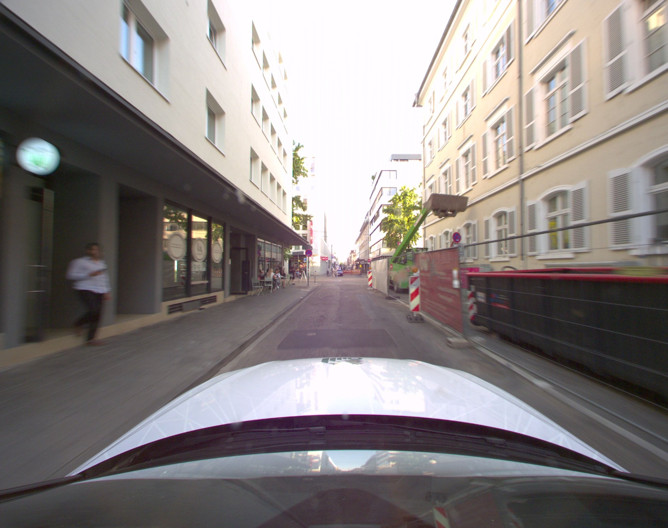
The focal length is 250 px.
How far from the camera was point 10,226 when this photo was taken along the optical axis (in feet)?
11.5

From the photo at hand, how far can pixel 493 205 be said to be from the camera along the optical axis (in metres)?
11.5

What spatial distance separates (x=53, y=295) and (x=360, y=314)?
694cm

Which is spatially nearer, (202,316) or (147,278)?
(147,278)

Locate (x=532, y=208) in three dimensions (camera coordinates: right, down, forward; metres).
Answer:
(7.03, -1.92, 9.07)

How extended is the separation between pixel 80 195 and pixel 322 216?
50.4 meters

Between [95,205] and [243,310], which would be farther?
[243,310]

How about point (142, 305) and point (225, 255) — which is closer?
point (142, 305)

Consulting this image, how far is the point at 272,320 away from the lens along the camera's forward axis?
7160mm

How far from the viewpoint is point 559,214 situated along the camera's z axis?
8.23m

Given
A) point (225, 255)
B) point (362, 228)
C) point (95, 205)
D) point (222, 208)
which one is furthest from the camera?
point (362, 228)

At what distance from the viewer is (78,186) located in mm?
4707

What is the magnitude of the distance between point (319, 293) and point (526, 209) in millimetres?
10762

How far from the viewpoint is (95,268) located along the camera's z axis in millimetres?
4483

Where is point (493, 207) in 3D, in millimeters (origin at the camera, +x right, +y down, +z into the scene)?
(7143, -2505, 11520)

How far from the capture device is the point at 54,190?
475 cm

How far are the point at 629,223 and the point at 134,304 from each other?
12.2 metres

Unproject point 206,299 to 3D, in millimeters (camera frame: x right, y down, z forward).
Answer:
(-4641, 1292, 8782)

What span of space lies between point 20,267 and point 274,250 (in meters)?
15.8

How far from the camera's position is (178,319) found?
6.91 m

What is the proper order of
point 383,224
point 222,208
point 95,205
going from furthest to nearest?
point 383,224 > point 222,208 > point 95,205

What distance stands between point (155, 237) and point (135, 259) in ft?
2.40

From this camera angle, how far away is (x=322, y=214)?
5417 cm
